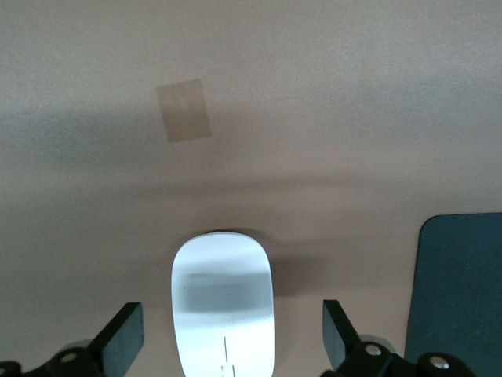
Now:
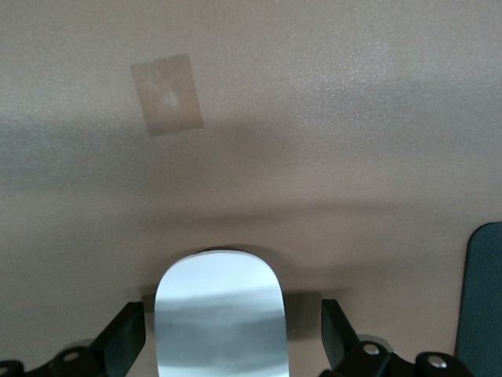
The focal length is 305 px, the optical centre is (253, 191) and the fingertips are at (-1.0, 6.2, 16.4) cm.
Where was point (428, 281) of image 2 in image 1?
[388, 259]
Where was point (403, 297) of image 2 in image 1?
[367, 270]
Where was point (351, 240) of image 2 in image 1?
[326, 220]
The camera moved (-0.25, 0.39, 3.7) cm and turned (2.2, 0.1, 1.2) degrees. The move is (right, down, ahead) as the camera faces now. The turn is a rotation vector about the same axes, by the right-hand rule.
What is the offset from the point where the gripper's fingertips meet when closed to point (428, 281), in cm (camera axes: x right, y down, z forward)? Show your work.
In image 1: (388, 259)
Lens distortion: small
Without the rotation = (388, 259) rotated by (-2.2, -0.1, -1.2) degrees = (390, 268)
Parallax in x = 390 - 428 = -38 px
Pixels from centre = 390 - 253 = 137 px
Depth = (focal length * move right - pixels from centre * move ahead) / parallax = (305 * (-0.25) - 137 * 3.7) / (-38) = (-76.25 - 506.9) / (-38) = -583.15 / (-38) = 15.3 cm
Right of the camera = (x - centre x) * depth / focal length = (428 - 253) * 15.3 / 305 = 8.8 cm
Down from the camera = (y - centre y) * depth / focal length = (281 - 191) * 15.3 / 305 = 4.5 cm
Offset = (right, down, depth) - fingertips = (8.8, 4.5, 15.3) - (-1.0, 6.2, 16.4) = (9.8, -1.7, -1.1) cm
Between the fingers? no
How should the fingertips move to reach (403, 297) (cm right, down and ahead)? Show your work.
In image 1: (367, 270)
Lens distortion: small
Without the rotation = (367, 270) rotated by (-2.2, -0.1, -1.2) degrees = (369, 280)
Parallax in x = 369 - 403 = -34 px
Pixels from centre = 369 - 253 = 116 px
Depth = (focal length * move right - pixels from centre * move ahead) / parallax = (305 * (-0.25) - 116 * 3.7) / (-34) = (-76.25 - 429.2) / (-34) = -505.45 / (-34) = 14.9 cm
Right of the camera = (x - centre x) * depth / focal length = (403 - 253) * 14.9 / 305 = 7.3 cm
Down from the camera = (y - centre y) * depth / focal length = (297 - 191) * 14.9 / 305 = 5.2 cm
Offset = (right, down, depth) - fingertips = (7.3, 5.2, 14.9) - (-1.0, 6.2, 16.4) = (8.3, -1.0, -1.5) cm
Between the fingers? no
